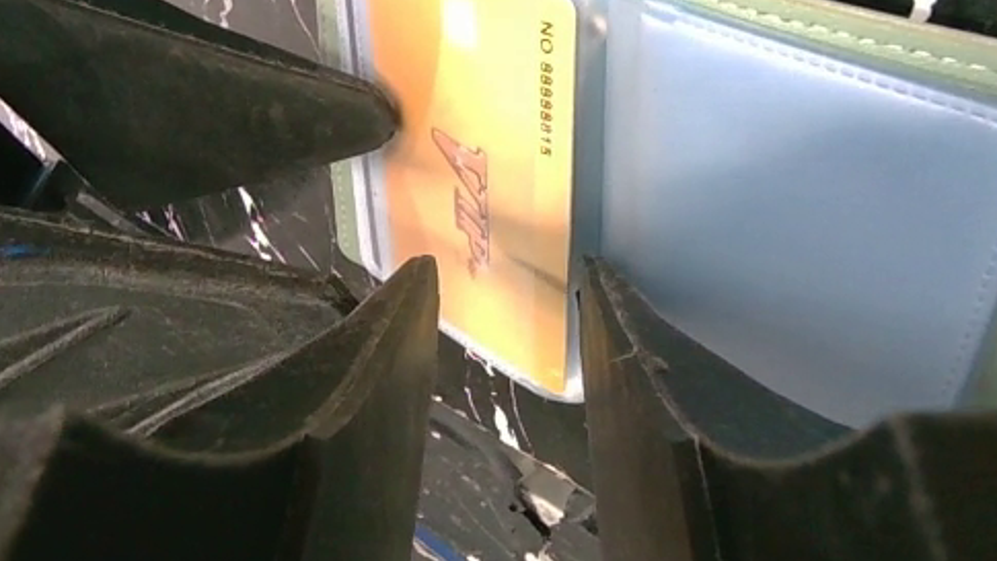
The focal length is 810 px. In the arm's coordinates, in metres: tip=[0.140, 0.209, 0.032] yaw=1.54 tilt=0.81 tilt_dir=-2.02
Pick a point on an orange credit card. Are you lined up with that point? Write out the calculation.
Orange credit card: pixel (475, 48)
Where the gripper would land, going straight down: (542, 254)
Offset right in the picture ≈ -0.017 m
Offset up in the picture ≈ 0.037 m
Picture right, in the arm's axes = (cos(yaw), sin(yaw)) = (cos(1.54), sin(1.54)) = (0.031, 1.000)
Picture up, in the arm's axes = (-sin(yaw), cos(yaw)) = (-1.000, 0.031)
Move = offset right × picture right + offset up × picture up = -0.017 × (0.031, 1.000) + 0.037 × (-1.000, 0.031) = (-0.038, -0.016) m
New position = tip + move = (0.140, 0.209) + (-0.038, -0.016) = (0.102, 0.193) m
Length of the move = √((-0.038)² + (-0.016)²) = 0.041 m
Lined up (within 0.02 m)? 0.041 ≥ 0.02, so no
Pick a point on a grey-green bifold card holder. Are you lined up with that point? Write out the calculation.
Grey-green bifold card holder: pixel (899, 214)
Where the gripper would land, going straight down: (542, 254)
Offset right in the picture ≈ 0.058 m
Offset up in the picture ≈ 0.036 m
Picture right, in the arm's axes = (cos(yaw), sin(yaw)) = (cos(1.54), sin(1.54)) = (0.031, 1.000)
Picture up, in the arm's axes = (-sin(yaw), cos(yaw)) = (-1.000, 0.031)
Move = offset right × picture right + offset up × picture up = 0.058 × (0.031, 1.000) + 0.036 × (-1.000, 0.031) = (-0.034, 0.059) m
New position = tip + move = (0.140, 0.209) + (-0.034, 0.059) = (0.106, 0.268) m
Length of the move = √((-0.034)² + 0.059²) = 0.068 m
Lined up (within 0.02 m)? 0.068 ≥ 0.02, so no
